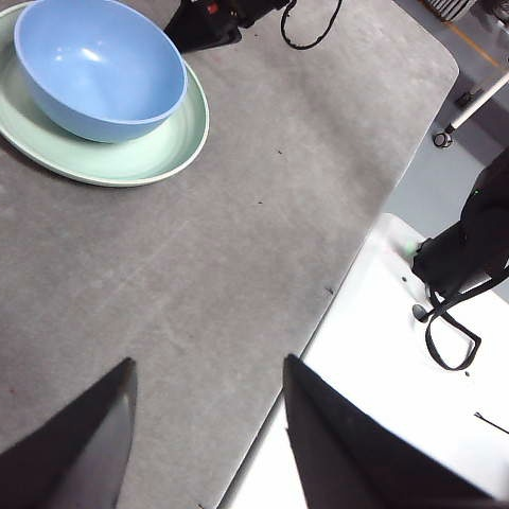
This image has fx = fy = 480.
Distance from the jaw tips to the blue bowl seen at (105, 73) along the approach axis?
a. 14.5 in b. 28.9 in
a
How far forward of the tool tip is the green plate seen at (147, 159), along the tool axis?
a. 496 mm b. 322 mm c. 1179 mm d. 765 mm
b
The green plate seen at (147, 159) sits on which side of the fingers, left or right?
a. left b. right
a
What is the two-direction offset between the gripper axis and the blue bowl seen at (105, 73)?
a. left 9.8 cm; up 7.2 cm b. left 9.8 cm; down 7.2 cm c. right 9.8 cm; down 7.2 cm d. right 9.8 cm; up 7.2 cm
a
